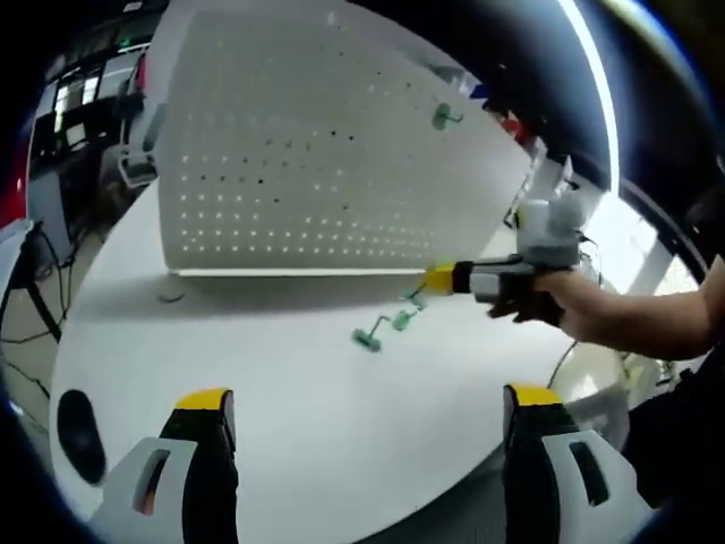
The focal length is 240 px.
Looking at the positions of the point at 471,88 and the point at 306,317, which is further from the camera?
the point at 471,88

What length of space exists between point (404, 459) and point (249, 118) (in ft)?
1.38

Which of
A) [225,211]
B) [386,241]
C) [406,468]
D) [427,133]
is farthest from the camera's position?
[386,241]

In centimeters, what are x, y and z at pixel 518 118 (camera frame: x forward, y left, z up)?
(301.3, -276.2, 289.1)

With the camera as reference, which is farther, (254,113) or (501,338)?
(501,338)

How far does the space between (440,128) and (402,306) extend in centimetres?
31.1

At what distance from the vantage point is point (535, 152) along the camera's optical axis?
3323 mm

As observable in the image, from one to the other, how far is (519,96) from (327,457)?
4.37 m

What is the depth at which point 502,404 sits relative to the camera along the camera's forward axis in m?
0.30

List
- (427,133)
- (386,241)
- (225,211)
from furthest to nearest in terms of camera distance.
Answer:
(386,241), (427,133), (225,211)

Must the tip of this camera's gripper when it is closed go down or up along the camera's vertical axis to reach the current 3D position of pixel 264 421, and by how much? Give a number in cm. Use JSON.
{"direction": "down", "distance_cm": 9.4}

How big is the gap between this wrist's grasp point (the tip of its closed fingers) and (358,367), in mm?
180

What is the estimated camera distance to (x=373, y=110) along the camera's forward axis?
262mm

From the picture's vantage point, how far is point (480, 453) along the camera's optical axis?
0.23 meters

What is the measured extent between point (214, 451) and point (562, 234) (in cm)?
28.0

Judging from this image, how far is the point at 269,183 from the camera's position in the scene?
10.80 inches

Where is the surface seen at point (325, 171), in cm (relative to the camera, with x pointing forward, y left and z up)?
(29.9, 5.5, 14.2)

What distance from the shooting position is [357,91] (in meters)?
0.24

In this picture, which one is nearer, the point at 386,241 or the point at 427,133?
the point at 427,133

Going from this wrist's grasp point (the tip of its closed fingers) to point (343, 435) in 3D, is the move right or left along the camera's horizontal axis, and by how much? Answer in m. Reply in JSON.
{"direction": "left", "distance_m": 0.021}

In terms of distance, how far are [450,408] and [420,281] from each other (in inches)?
11.39

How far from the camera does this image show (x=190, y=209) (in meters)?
0.24

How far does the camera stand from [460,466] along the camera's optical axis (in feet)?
0.69

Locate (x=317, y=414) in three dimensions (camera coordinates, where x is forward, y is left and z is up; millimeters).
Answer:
(225, 52, -146)

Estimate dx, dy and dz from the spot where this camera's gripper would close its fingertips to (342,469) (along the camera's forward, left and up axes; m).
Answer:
(0.057, 0.021, -0.139)

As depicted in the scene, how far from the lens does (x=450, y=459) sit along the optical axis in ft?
0.71

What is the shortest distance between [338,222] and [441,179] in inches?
7.84
